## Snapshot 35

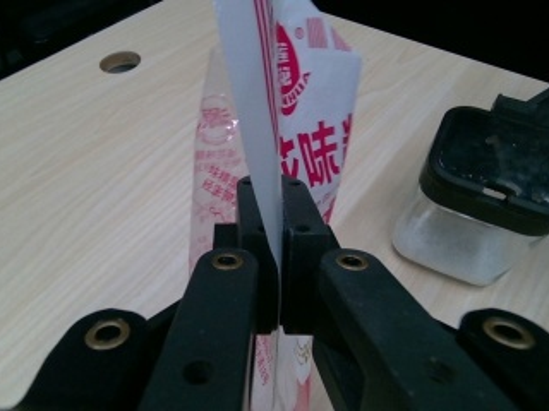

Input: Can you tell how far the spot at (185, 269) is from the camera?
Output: 26.4cm.
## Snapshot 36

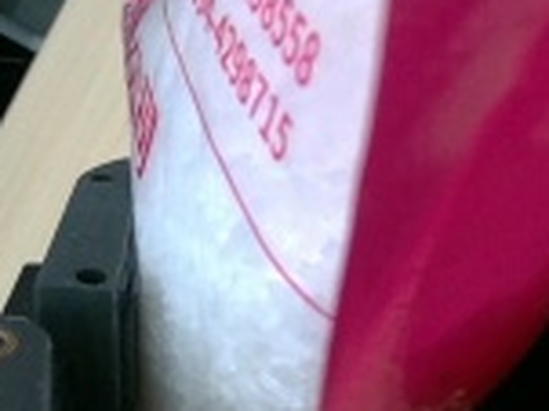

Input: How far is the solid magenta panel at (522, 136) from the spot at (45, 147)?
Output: 41.9cm.
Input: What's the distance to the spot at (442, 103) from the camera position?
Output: 5.5cm.
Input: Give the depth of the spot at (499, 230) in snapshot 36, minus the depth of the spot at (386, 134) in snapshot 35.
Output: -30.0cm.
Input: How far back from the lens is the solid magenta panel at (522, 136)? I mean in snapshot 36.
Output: 5.8cm.
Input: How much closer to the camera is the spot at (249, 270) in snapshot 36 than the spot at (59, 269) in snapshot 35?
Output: 19.5cm.
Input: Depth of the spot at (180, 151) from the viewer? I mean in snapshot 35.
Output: 33.9cm.
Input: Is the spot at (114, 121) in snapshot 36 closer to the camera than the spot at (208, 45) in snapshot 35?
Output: Yes.
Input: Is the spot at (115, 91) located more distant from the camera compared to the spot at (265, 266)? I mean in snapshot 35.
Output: Yes.
